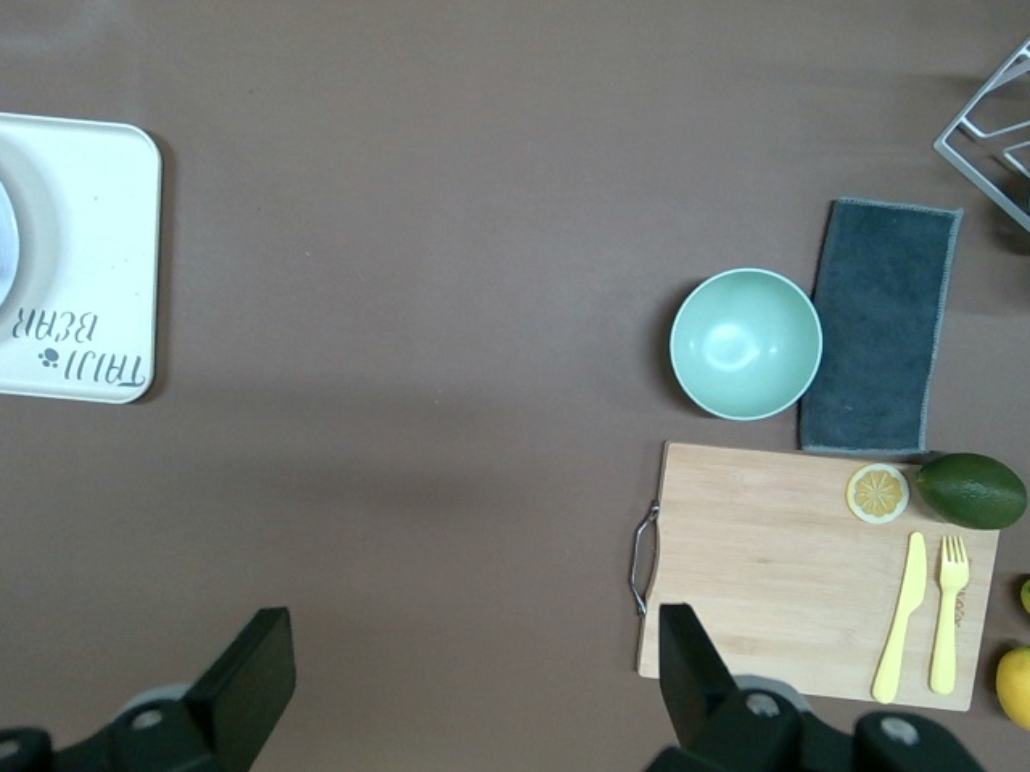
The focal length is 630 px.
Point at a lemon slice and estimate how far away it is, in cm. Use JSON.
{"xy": [877, 489], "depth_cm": 58.7}
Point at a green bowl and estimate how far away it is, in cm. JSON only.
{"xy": [745, 346], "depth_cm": 58.1}
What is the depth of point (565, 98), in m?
0.576
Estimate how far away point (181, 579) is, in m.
0.621
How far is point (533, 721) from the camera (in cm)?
62.6
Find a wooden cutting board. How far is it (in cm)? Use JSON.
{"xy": [789, 579], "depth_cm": 59.7}
